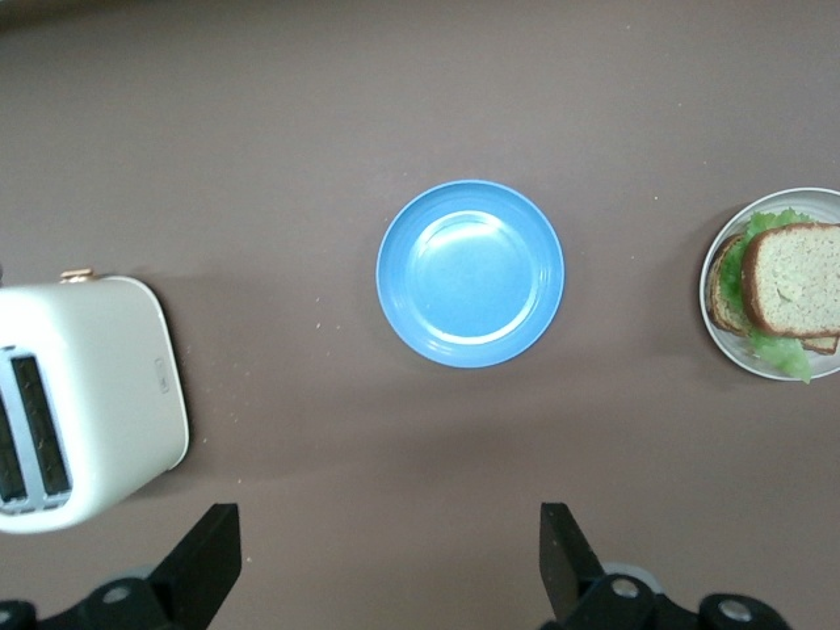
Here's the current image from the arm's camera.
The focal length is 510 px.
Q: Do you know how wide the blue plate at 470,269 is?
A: 19.8 centimeters.
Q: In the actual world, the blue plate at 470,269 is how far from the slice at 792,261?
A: 31.0 centimeters.
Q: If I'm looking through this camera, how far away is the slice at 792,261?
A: 48.2 centimeters.
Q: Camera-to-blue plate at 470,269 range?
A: 55.5 centimeters.
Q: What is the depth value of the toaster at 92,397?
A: 45.3 centimeters.
